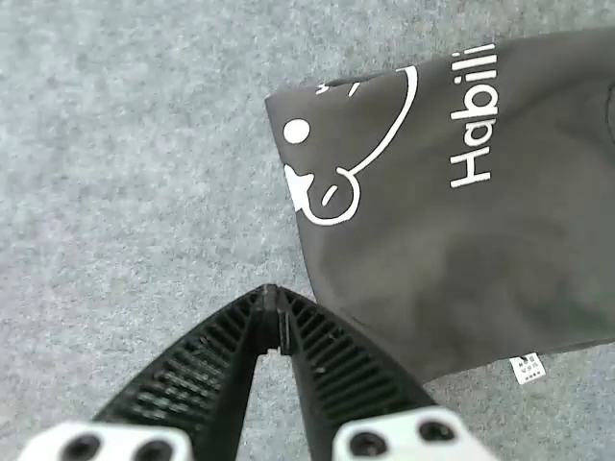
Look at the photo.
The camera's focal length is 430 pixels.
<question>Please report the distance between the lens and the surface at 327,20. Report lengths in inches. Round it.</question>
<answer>8 in</answer>
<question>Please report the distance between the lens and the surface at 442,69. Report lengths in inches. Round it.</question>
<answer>9 in</answer>
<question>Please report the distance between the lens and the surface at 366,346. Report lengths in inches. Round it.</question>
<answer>4 in</answer>
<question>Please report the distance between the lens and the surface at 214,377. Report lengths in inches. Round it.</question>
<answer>4 in</answer>
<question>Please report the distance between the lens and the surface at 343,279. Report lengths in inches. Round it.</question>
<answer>9 in</answer>
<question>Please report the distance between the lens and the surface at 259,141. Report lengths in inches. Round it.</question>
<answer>9 in</answer>
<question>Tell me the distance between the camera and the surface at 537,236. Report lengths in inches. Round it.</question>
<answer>10 in</answer>
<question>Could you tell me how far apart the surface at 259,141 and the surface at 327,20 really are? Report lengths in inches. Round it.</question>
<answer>3 in</answer>
